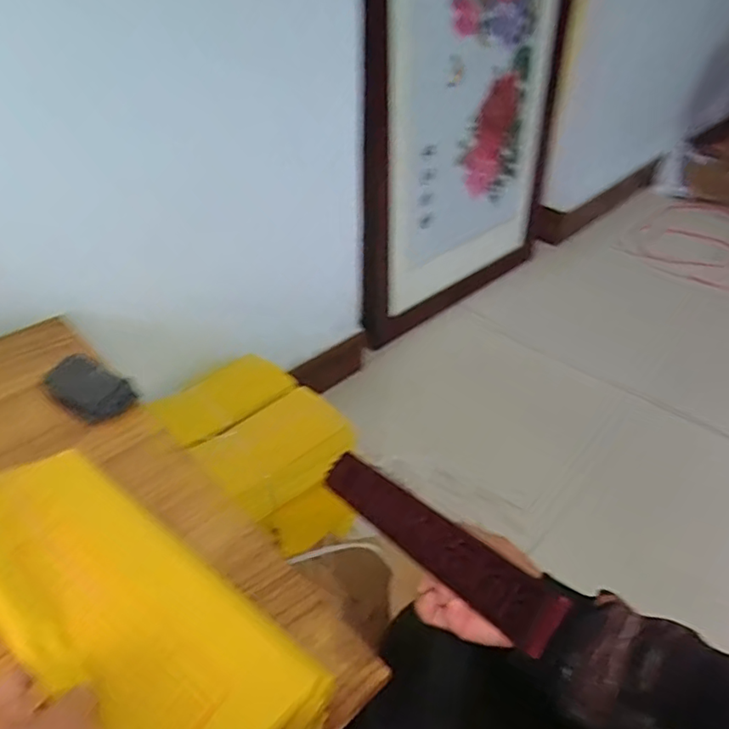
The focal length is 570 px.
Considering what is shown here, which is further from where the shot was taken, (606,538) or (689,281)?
(689,281)

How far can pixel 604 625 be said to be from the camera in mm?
397

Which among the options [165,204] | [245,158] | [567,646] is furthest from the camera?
[165,204]

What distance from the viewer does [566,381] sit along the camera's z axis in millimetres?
1377

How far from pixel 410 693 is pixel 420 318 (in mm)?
1126

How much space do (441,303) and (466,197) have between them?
1.017 ft

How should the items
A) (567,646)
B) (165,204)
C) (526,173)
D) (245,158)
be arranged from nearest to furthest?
(567,646)
(245,158)
(165,204)
(526,173)

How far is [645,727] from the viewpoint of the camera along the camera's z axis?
367 millimetres

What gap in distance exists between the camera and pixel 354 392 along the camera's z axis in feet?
4.731

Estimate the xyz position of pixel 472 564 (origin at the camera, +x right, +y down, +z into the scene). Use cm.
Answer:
(7.6, 14.0, 39.9)

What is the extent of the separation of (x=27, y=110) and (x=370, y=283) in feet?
2.480

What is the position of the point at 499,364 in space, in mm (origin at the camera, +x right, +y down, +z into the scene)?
(345, -1, 1465)

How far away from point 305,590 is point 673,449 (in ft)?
3.453

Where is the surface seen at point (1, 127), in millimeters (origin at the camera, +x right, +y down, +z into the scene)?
(-713, -465, 1124)

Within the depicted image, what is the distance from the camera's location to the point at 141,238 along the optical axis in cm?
128.2

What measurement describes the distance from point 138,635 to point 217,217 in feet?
3.254

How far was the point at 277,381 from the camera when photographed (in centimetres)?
98.6

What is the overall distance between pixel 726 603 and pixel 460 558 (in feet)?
3.804

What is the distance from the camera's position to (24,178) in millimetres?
1180

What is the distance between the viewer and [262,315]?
1.366 meters

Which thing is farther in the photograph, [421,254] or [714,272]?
[714,272]

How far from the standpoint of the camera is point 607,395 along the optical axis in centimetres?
131.8

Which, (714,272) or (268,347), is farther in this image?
(714,272)
